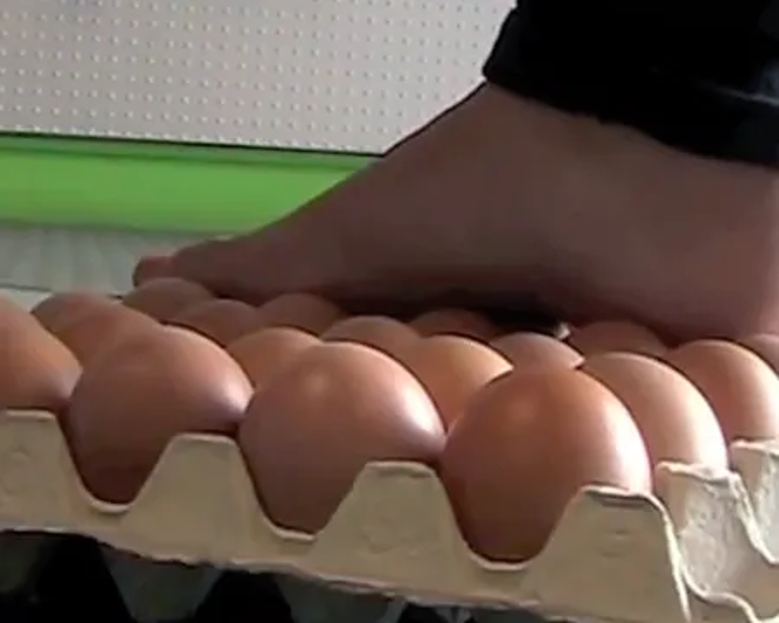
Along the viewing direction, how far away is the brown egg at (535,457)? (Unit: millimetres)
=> 580 mm
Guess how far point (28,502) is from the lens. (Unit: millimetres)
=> 615 mm
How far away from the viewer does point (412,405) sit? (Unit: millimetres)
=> 609 mm
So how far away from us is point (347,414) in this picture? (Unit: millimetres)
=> 600 mm
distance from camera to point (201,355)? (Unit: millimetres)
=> 634 mm
